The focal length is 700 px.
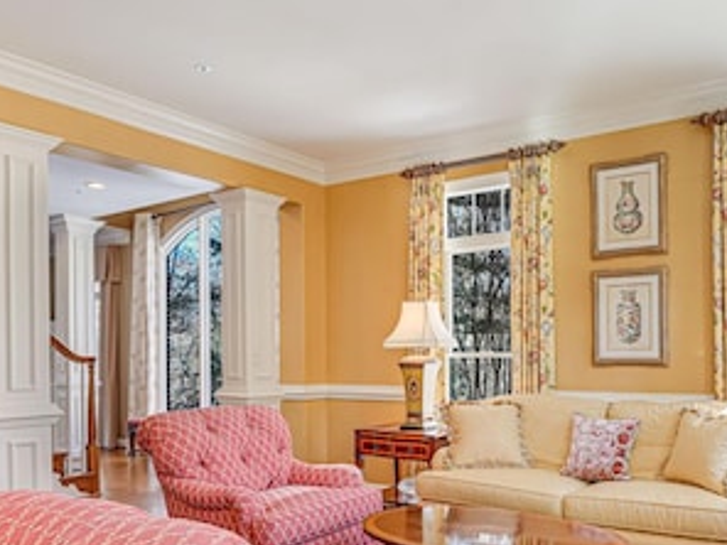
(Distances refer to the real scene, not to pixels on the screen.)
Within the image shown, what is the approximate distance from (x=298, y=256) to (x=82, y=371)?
325cm

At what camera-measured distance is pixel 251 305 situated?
19.4 feet

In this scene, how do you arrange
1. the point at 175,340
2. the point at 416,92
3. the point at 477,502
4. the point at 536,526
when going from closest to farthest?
1. the point at 536,526
2. the point at 477,502
3. the point at 416,92
4. the point at 175,340

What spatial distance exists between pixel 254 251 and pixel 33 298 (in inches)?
73.6

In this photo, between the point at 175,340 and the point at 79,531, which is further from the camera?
the point at 175,340

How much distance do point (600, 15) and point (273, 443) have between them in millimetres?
2863

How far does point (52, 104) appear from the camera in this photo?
4.78 meters

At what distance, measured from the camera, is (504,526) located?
9.31 ft

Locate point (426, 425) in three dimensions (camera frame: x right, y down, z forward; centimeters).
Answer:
(47, 113, 502)

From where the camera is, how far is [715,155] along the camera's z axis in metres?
4.26

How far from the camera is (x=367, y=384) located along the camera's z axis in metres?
6.08

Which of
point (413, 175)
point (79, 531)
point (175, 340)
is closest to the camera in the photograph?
point (79, 531)

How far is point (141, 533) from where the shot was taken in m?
1.25

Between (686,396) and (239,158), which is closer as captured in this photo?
(686,396)

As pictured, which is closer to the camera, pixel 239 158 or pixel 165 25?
pixel 165 25

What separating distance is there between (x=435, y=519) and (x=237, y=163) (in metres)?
3.73

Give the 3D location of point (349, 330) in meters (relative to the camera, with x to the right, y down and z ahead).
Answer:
(-0.09, 0.53, 6.28)

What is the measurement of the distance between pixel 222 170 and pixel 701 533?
4.32 meters

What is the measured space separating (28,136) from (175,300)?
14.2 ft

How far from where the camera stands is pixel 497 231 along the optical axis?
18.4ft

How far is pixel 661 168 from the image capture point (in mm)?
4582

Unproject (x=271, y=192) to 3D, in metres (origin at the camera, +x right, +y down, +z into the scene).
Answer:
(-0.72, -0.63, 6.16)

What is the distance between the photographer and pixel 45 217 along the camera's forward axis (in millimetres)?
4589
